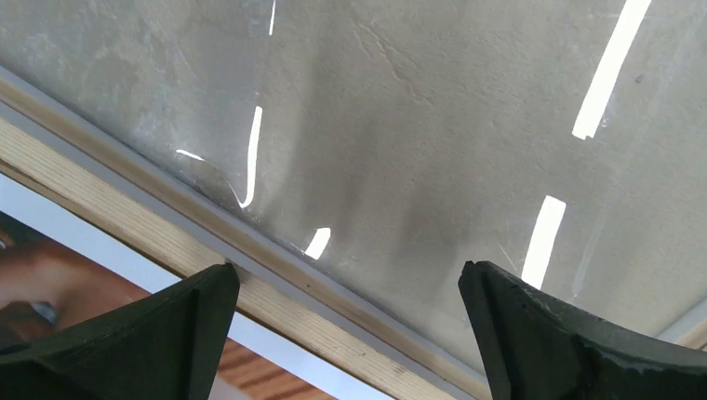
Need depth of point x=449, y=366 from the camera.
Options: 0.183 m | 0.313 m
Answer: 0.183 m
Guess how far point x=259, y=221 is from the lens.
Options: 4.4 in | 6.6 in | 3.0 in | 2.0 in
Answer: 6.6 in
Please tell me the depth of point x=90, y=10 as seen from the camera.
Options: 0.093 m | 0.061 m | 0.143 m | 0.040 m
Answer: 0.143 m
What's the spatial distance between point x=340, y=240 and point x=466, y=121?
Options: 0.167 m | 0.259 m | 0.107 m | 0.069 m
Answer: 0.069 m
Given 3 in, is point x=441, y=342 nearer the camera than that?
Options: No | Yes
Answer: No
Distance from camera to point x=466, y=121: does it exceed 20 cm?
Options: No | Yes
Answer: No
